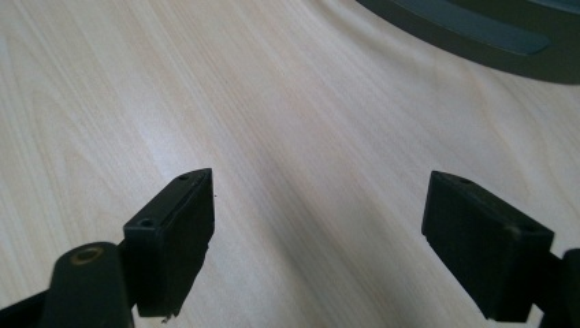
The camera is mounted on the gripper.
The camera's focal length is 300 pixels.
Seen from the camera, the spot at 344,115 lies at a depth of 14.4 cm.
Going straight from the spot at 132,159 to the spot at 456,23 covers 16.8 cm.
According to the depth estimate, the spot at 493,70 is 14.1 cm from the camera.
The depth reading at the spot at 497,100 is 13.8 cm.
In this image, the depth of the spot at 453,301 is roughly 12.5 cm.
